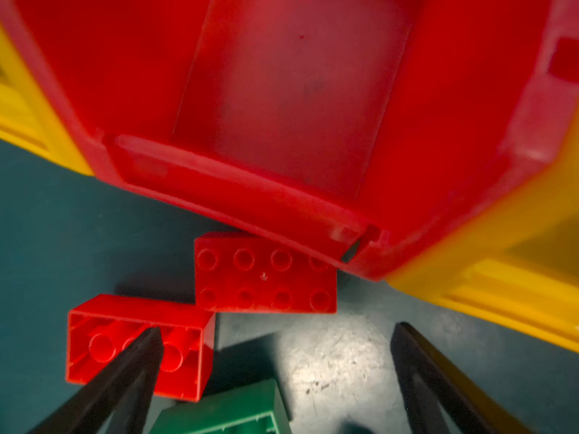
[request] In normalised coordinates running from -1 at the right edge to +1 at the left edge, is the yellow container near [531, 293]'s horizontal coordinate positive or negative?
[reply] Negative
[request] If the screen darkens row by row starting at the bottom, which of the adjoining green brick near [246, 410] or the red lego near [250, 275] goes dark first?
[reply] The adjoining green brick
